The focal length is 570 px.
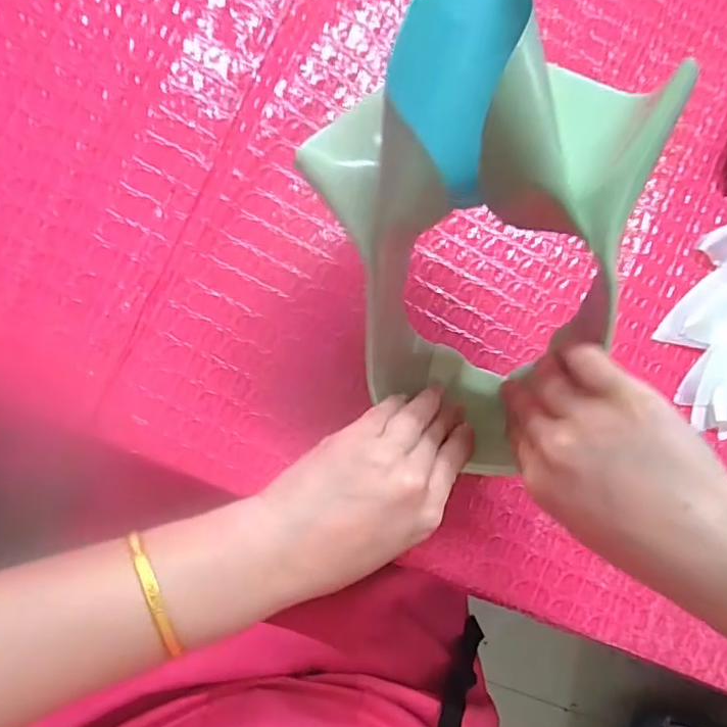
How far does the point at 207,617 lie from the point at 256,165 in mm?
250

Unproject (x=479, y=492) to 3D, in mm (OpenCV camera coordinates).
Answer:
(70, 80, 330)

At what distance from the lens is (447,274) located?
14.06 inches

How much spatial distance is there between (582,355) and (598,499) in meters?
0.059

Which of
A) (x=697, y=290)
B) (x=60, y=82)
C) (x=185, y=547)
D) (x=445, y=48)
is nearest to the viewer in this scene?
(x=185, y=547)

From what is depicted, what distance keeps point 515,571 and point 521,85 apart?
0.813 ft

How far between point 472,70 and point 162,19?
0.207 meters

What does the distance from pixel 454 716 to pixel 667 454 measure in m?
0.297

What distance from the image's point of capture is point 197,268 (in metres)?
0.334

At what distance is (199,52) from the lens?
360mm

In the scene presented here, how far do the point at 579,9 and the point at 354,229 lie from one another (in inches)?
10.64

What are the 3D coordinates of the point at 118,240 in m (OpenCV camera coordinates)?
(-0.131, -0.061, 0.328)

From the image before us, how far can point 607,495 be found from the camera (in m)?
0.213

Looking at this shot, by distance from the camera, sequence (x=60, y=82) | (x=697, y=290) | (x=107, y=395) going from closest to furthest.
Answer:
1. (x=107, y=395)
2. (x=60, y=82)
3. (x=697, y=290)

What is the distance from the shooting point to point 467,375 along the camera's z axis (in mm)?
326

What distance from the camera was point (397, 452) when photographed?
25.4 centimetres

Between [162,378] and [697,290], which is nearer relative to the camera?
[162,378]

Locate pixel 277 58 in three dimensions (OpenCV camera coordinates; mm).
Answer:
(-49, -169, 367)

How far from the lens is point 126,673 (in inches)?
7.78

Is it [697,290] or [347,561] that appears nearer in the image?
[347,561]

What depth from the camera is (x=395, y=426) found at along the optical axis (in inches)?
10.55

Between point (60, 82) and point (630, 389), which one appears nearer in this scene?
point (630, 389)

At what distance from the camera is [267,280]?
0.339m
